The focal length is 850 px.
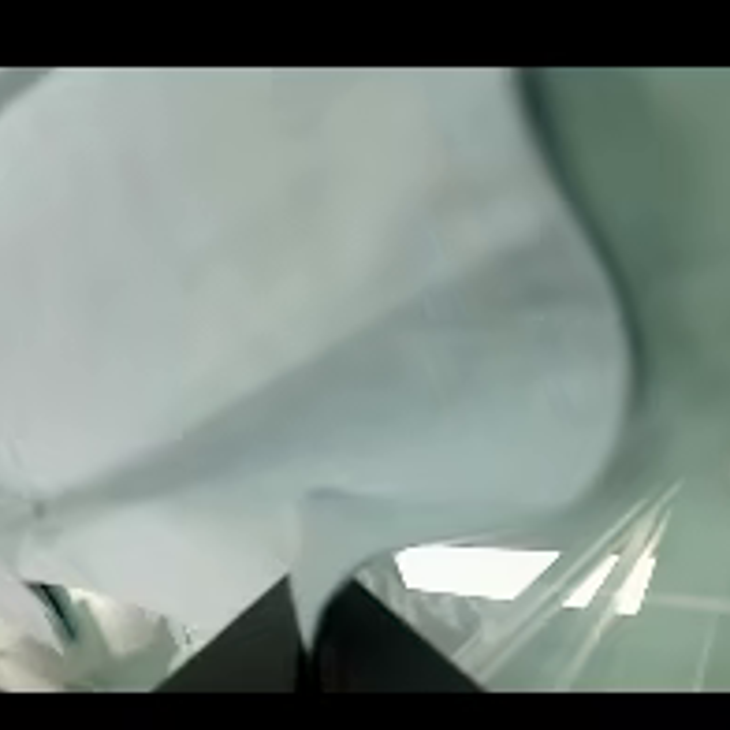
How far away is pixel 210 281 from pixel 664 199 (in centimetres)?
13.5

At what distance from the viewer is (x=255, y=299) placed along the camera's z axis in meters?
0.239

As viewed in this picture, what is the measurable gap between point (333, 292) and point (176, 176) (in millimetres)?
59

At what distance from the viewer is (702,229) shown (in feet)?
0.497

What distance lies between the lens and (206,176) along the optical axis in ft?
0.756

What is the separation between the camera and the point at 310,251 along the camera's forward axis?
218 mm

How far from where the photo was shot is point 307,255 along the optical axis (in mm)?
219

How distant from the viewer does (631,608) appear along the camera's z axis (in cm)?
20.0

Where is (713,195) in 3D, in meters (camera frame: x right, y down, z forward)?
(0.057, -0.028, 0.147)

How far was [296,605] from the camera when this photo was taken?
6.54 inches

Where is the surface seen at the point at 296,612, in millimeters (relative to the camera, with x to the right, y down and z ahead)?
(-13, 48, 162)

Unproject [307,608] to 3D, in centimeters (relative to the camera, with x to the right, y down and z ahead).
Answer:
(-1.2, 5.0, 17.2)

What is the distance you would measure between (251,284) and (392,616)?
0.110 m

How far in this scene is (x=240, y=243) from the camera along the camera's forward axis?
0.234 metres

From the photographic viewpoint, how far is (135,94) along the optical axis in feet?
0.767
